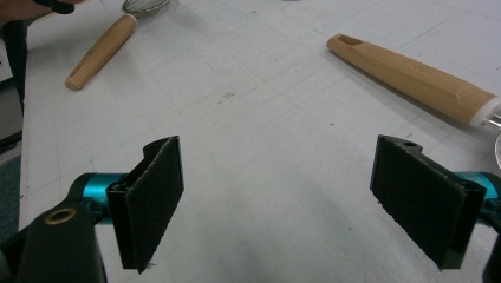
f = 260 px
Prompt: What's the depth to the handle located at (111, 39)?
Response: approximately 28.4cm

Prompt: Grasp planning: width of the handle located at (111, 39)?
Response: approximately 2.0cm

